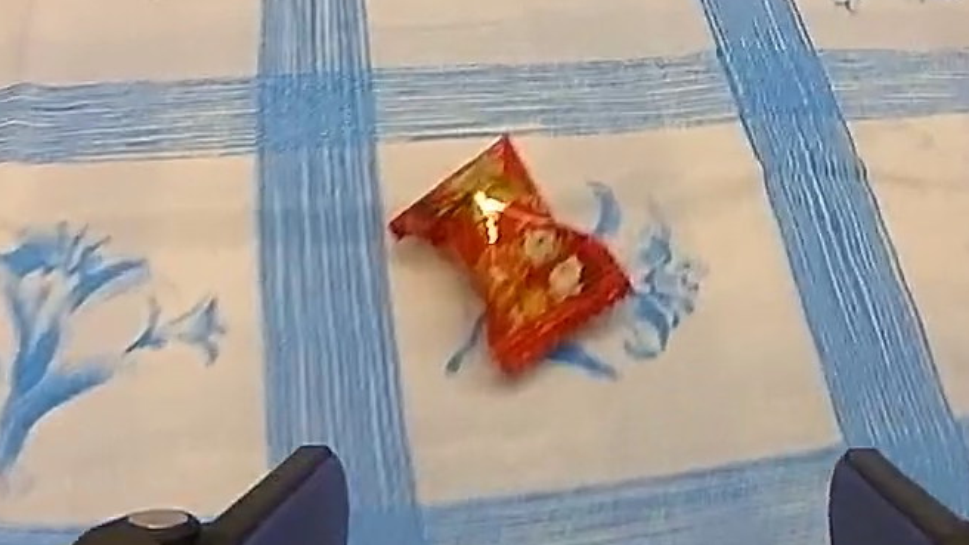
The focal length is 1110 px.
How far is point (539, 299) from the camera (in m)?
0.222
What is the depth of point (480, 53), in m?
0.276
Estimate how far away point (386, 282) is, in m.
0.233
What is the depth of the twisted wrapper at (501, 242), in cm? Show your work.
Real span ≈ 4.4 cm
Opposite edges: (449, 176), (575, 336)
Span in pixels = √((575 - 449)² + (336 - 176)²) = 204 px
Depth = focal length × real span / span in pixels = 1110 × 4.4 / 204 = 23.9 cm
